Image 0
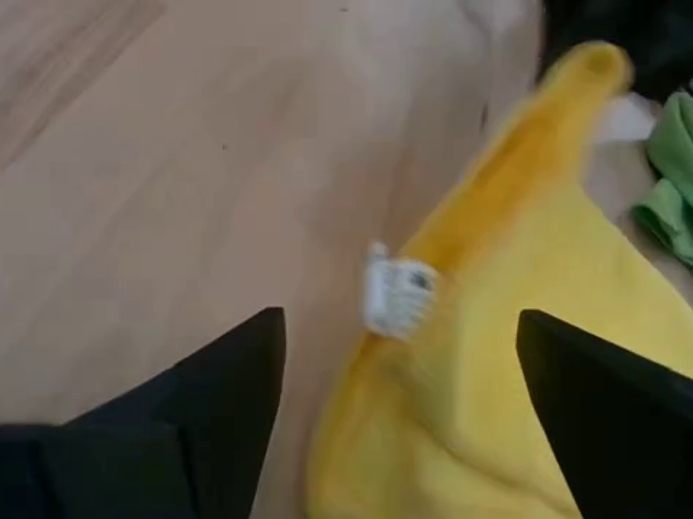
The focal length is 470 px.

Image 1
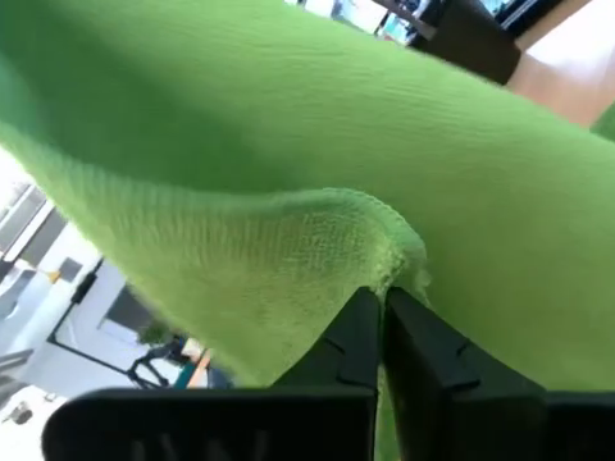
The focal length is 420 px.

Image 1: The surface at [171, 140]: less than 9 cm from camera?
no

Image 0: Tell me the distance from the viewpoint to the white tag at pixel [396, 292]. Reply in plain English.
The camera is 12.7 cm from the white tag at pixel [396, 292].

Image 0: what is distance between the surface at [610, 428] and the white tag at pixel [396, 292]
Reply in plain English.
Just about 6.4 cm.

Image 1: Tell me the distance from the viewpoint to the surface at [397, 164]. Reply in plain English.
12.4 cm.

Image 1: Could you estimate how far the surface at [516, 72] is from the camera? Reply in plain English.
About 43.0 cm.

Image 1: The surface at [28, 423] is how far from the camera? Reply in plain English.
The camera is 324.3 cm from the surface at [28, 423].

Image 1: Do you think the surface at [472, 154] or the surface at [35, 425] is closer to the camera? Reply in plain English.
The surface at [472, 154] is closest.

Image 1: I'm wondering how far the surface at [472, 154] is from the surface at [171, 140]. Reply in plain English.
My estimate is 9.3 cm.

